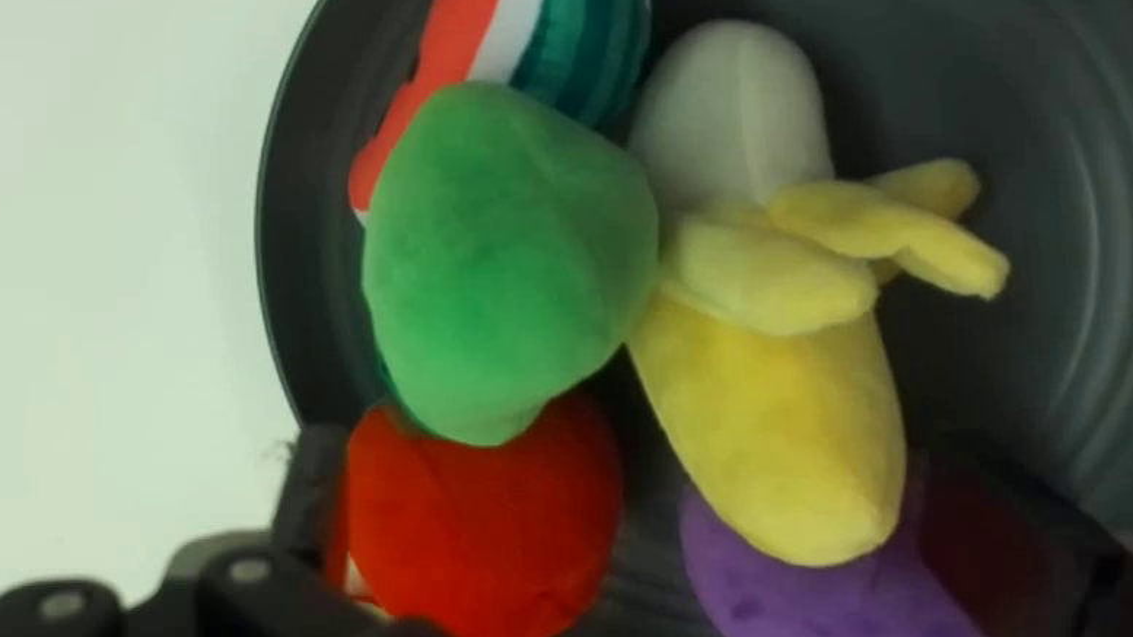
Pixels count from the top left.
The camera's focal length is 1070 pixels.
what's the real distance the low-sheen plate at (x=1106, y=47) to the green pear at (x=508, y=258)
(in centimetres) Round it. Straight line: 15 cm.
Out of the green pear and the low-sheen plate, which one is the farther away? The low-sheen plate is farther.
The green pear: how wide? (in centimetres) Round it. 6 cm or so.
